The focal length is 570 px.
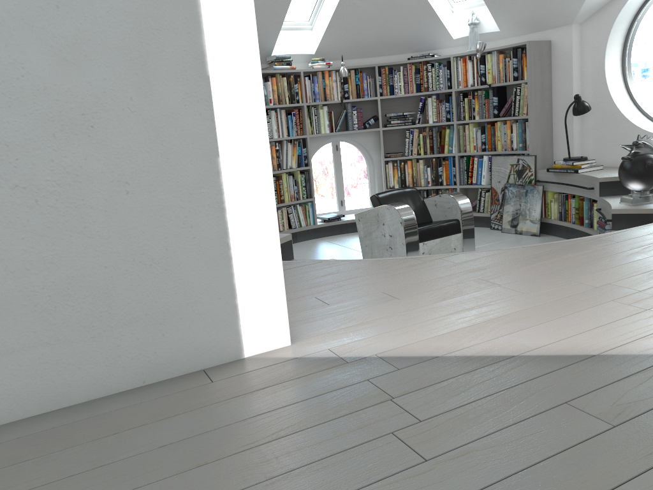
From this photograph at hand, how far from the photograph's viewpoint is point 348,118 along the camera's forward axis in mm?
6990

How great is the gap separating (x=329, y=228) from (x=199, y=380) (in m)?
5.50

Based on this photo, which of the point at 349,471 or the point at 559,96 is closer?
the point at 349,471

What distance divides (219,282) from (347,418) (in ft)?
1.94

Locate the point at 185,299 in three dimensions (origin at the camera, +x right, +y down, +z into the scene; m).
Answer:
(-0.42, 0.21, 1.67)

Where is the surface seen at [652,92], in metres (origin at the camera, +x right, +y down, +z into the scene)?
(13.12, -5.44, 22.74)

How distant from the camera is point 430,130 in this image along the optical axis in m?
6.94

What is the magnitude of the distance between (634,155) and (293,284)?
337 cm

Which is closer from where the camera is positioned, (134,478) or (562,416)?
(134,478)

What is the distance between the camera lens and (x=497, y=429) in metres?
1.26

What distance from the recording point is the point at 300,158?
6.88 m

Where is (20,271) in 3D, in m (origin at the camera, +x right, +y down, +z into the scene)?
(-0.80, 0.11, 1.47)

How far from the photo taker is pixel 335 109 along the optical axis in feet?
23.7

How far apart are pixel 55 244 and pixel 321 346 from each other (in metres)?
0.84

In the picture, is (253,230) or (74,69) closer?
(74,69)

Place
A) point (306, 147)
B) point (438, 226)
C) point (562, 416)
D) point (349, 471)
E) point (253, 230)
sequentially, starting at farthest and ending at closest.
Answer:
point (306, 147) > point (438, 226) > point (253, 230) > point (562, 416) > point (349, 471)

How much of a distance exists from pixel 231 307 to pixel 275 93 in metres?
5.16

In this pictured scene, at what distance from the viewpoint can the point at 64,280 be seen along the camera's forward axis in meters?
1.52

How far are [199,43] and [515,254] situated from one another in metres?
1.81

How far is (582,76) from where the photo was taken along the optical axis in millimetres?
5967

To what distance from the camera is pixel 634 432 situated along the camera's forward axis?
1196 mm

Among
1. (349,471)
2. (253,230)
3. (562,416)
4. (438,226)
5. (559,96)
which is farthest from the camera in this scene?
(559,96)

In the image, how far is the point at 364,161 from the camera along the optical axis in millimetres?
34561
